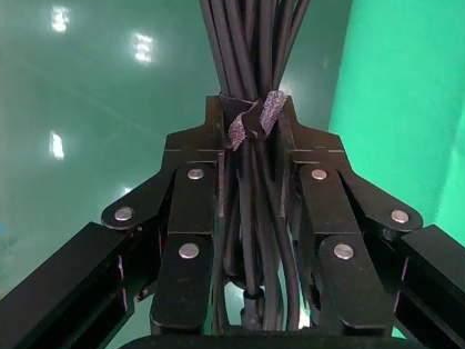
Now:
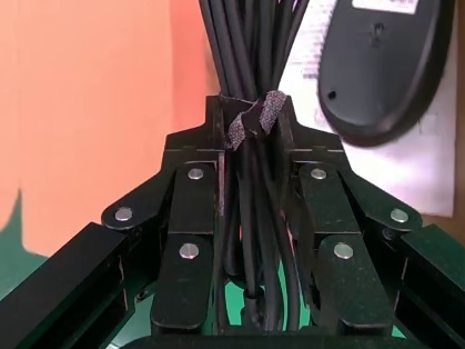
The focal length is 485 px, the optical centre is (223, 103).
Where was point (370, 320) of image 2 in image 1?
on the gripper
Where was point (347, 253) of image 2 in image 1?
on the gripper
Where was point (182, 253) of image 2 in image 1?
on the gripper
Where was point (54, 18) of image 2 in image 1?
out of view
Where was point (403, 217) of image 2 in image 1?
on the gripper
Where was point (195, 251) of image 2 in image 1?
on the gripper
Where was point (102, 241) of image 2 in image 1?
on the gripper
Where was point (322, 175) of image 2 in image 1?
on the gripper
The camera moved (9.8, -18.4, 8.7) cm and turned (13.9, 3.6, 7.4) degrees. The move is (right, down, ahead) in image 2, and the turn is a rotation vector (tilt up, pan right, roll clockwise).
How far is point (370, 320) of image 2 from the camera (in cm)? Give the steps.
Match in image 1: it moves with the camera, so can't triangulate
Estimated depth ≈ 7.9 cm
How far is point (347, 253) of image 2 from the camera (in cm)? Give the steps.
Match in image 1: it moves with the camera, so can't triangulate
Estimated depth ≈ 9.4 cm
